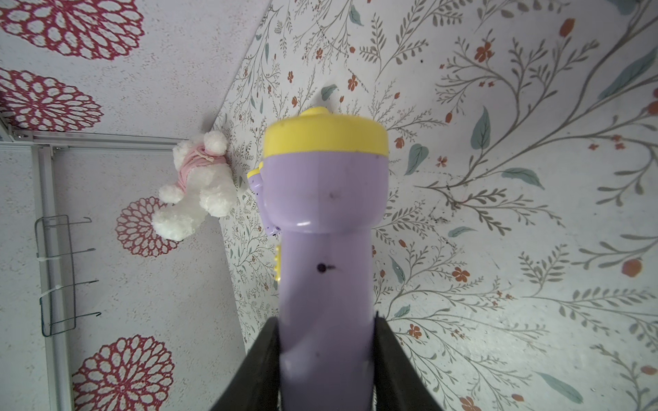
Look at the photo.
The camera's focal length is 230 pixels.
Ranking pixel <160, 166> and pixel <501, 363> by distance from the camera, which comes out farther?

pixel <160, 166>

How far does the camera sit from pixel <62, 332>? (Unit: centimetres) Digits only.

50.1

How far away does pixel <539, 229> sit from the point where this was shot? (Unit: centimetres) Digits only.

17.6

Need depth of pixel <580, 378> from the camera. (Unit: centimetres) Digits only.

16.7

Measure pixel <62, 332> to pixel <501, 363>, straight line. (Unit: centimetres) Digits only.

79.8

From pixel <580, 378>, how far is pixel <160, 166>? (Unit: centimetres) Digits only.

94.8

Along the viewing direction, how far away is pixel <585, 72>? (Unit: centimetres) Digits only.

15.1

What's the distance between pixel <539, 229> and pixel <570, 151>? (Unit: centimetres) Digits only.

5.6

